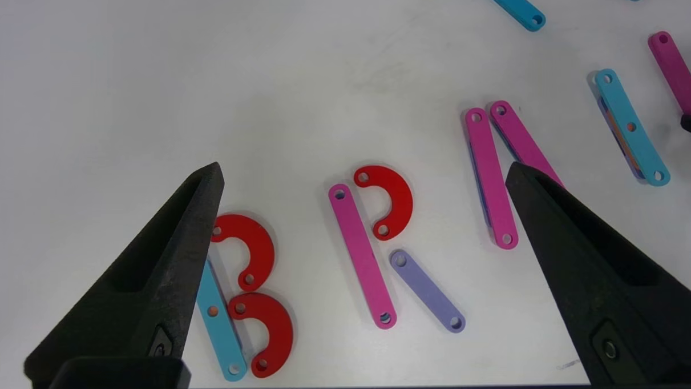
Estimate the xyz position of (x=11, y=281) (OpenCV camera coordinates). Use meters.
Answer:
(-0.291, 0.076, 0.313)

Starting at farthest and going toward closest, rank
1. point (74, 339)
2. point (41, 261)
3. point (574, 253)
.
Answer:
1. point (41, 261)
2. point (574, 253)
3. point (74, 339)

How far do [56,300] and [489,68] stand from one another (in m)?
0.447

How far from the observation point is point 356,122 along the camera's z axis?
34.4 cm

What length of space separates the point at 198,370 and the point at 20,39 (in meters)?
0.352

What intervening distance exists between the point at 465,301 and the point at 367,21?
0.278 meters

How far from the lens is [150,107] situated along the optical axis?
337 millimetres

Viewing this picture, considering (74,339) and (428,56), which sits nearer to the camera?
(74,339)

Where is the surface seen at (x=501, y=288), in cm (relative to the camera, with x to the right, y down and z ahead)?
(13.9, 8.4, 33.1)

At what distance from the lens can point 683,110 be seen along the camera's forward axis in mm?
357

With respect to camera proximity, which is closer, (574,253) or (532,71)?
(574,253)

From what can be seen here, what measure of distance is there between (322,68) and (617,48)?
0.293 m

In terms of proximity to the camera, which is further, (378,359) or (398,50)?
(398,50)

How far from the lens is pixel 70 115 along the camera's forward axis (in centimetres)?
33.4

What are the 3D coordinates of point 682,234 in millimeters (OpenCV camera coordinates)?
(312, 37, 343)

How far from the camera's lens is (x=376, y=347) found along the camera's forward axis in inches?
12.61

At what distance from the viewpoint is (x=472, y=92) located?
1.156ft

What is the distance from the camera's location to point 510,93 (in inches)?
13.93

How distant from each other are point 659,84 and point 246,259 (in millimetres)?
429

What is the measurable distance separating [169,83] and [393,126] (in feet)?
0.706

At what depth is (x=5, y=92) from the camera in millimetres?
334

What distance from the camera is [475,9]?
36.4cm

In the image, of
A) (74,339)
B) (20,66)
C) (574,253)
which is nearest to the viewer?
(74,339)
